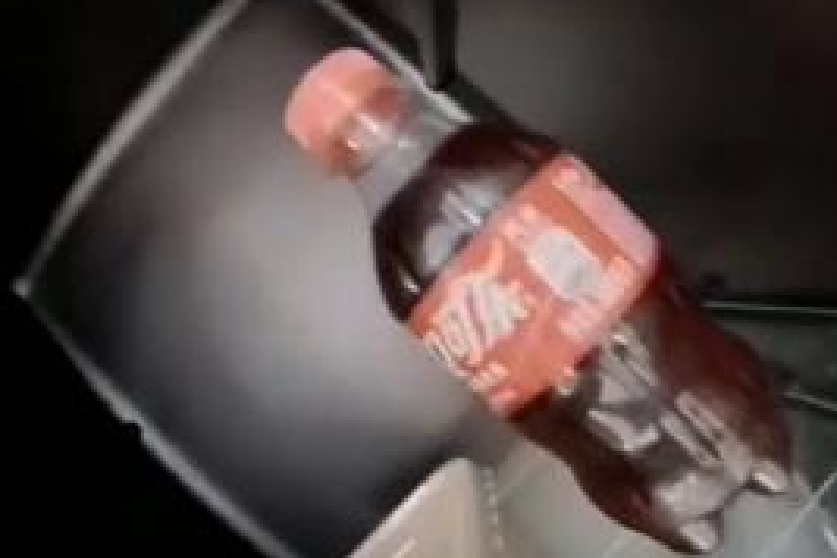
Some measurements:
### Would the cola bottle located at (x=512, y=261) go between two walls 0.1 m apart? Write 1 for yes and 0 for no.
1

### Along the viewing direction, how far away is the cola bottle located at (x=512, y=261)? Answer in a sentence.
Relative to the camera, the cola bottle located at (x=512, y=261) sits at a depth of 10.2 cm.

